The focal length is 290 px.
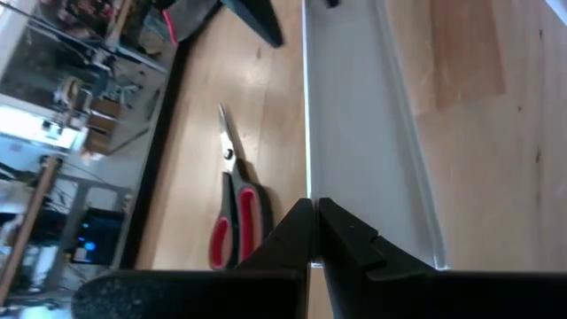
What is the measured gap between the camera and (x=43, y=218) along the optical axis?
2.615 metres

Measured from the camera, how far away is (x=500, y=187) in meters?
0.122

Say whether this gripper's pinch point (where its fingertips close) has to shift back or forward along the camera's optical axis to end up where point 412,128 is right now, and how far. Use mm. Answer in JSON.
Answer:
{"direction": "forward", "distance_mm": 43}

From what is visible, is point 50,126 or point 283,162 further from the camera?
point 50,126

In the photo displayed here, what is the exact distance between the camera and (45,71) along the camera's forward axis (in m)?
3.631

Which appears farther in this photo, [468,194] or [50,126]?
[50,126]

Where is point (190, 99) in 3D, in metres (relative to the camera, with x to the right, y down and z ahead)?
(-0.139, -0.091, 0.419)

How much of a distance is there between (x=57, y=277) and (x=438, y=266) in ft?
11.492

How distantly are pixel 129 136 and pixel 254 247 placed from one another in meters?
4.419

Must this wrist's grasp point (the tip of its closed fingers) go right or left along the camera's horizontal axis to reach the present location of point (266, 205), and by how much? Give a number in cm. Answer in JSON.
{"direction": "left", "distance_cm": 2.5}

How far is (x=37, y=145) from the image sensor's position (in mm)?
3610

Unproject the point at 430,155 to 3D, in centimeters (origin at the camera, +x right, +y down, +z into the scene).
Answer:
(7.4, -0.3, 14.7)

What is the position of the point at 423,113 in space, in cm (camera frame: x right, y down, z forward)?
(7.5, -2.6, 15.6)

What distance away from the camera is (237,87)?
323 mm

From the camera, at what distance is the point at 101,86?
4019 millimetres

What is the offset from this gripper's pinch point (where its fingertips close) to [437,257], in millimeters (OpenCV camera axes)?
(58, 24, 19)

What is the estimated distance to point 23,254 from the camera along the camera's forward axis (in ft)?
8.171

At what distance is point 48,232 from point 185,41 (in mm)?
3016

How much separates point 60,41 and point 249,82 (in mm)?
4556

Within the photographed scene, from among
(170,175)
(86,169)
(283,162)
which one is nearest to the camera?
(283,162)

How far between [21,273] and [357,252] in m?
3.518

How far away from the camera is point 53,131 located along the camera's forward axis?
3.801 m

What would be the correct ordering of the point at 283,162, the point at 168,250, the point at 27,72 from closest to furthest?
the point at 283,162 → the point at 168,250 → the point at 27,72

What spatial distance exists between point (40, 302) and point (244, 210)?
3458 mm

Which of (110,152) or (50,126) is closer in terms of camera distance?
(50,126)

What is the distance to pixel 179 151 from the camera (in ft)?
1.281

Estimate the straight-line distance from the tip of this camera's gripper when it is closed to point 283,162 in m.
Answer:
0.120
